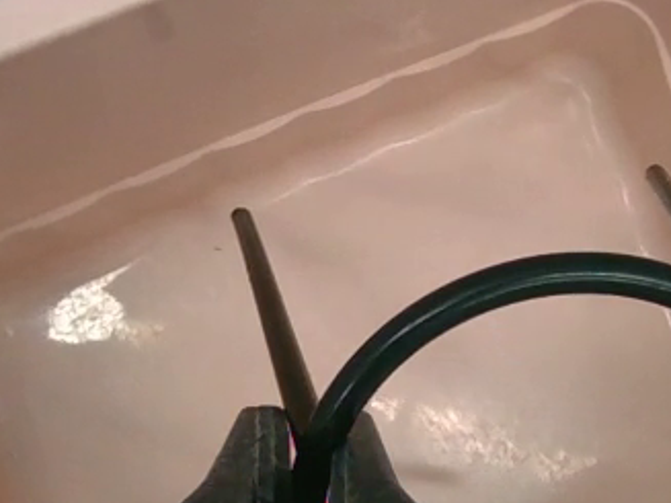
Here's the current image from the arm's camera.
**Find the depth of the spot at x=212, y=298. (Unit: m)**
around 0.300 m

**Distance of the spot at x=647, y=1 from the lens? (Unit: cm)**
around 26.2 cm

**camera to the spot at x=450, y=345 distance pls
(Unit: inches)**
around 12.0 in

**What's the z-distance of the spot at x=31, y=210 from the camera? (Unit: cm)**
around 24.9 cm

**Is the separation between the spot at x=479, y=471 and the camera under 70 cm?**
yes

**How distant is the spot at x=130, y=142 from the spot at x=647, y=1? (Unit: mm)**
around 153 mm

